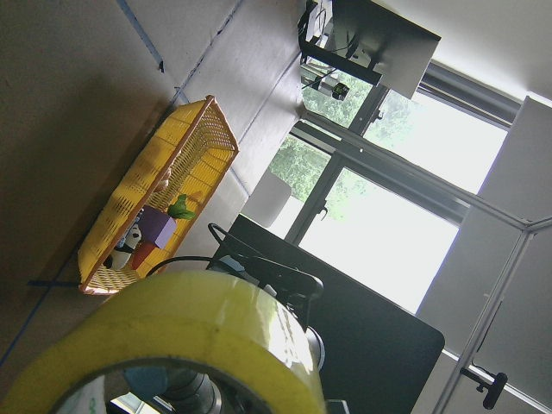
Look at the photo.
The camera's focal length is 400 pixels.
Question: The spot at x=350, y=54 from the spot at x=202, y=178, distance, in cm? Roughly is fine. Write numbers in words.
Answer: seventy-four centimetres

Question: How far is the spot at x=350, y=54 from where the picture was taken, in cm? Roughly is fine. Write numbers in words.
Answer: one hundred thirty-five centimetres

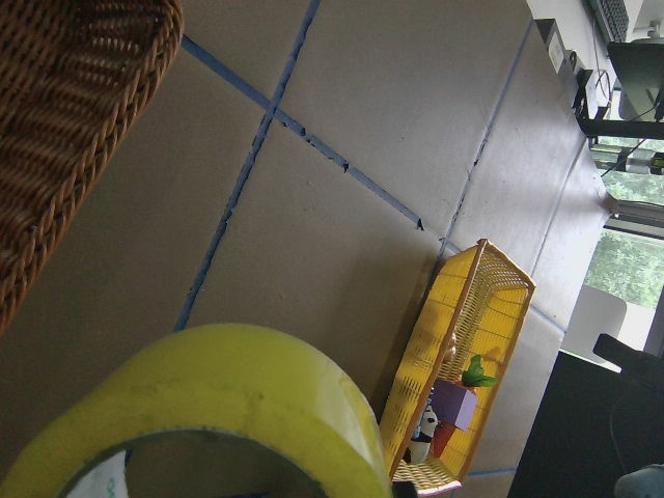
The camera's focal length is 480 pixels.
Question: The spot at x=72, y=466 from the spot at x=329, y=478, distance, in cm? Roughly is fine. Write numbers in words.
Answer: six centimetres

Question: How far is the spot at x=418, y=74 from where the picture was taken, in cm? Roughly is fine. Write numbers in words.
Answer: fifty-nine centimetres

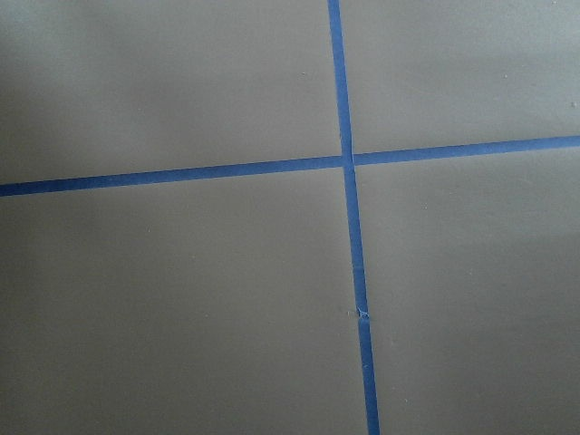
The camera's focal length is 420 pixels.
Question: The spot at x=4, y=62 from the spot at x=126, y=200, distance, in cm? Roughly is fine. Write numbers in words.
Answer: sixteen centimetres

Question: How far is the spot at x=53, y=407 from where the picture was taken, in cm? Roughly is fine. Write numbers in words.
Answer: thirty-five centimetres

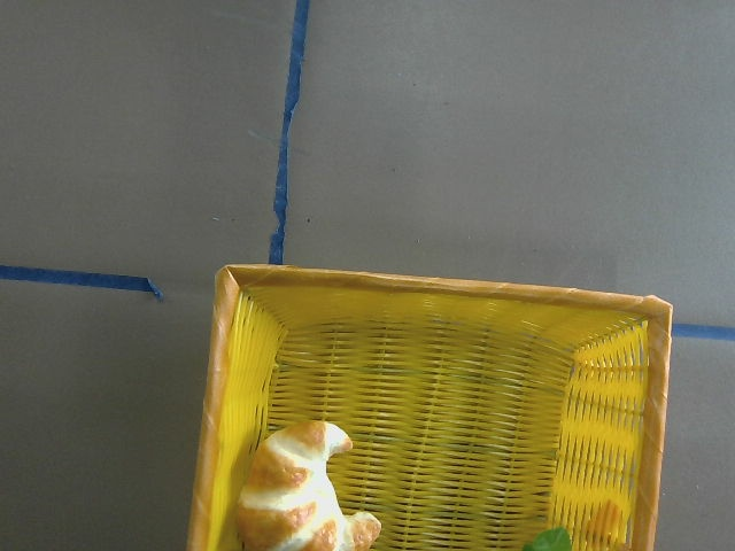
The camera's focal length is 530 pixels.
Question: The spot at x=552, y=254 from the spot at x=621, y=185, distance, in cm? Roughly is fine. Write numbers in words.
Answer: eight centimetres

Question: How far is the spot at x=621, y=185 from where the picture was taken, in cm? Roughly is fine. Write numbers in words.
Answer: forty-one centimetres

